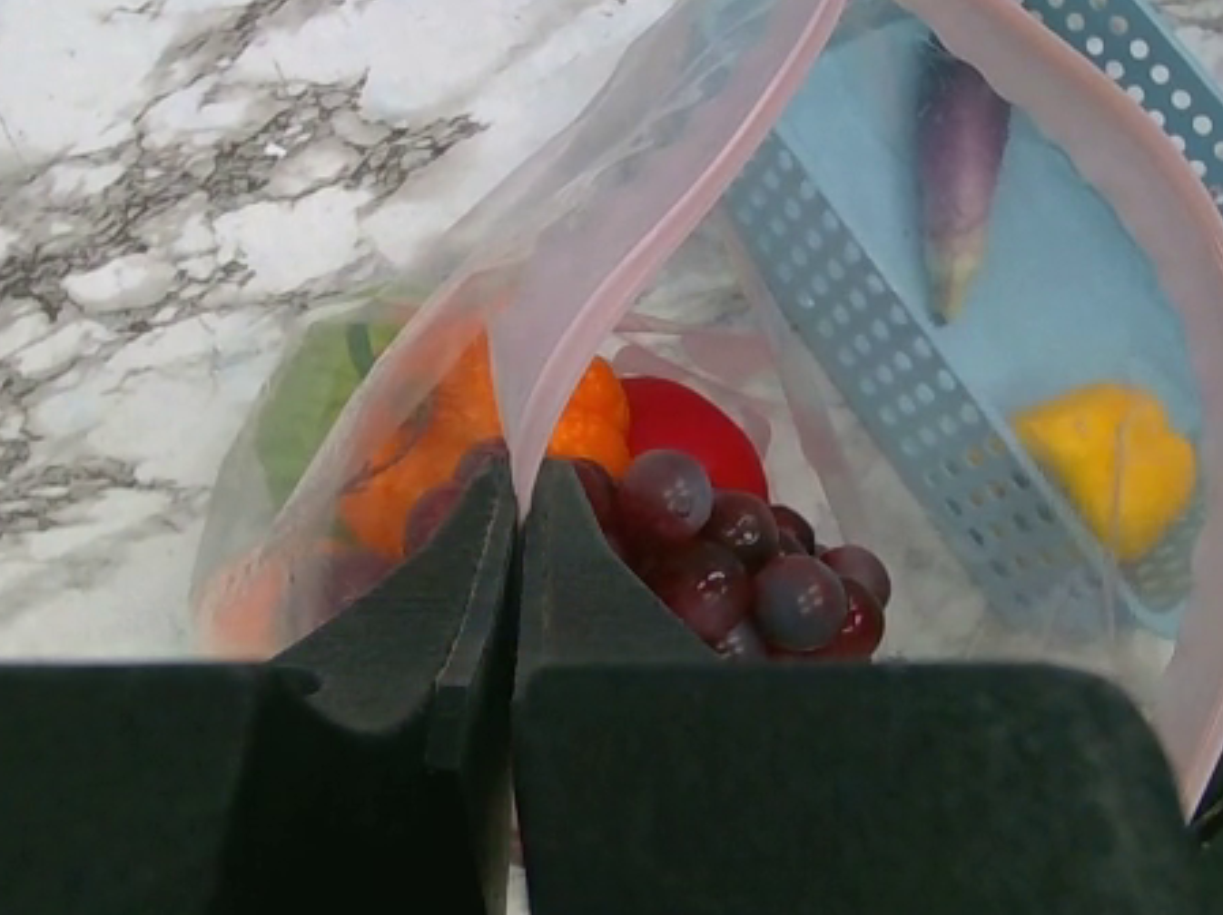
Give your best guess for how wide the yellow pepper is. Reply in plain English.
Just about 6 cm.
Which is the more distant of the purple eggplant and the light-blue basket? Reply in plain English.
That would be the purple eggplant.
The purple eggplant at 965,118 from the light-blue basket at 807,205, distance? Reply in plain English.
They're about 15 cm apart.
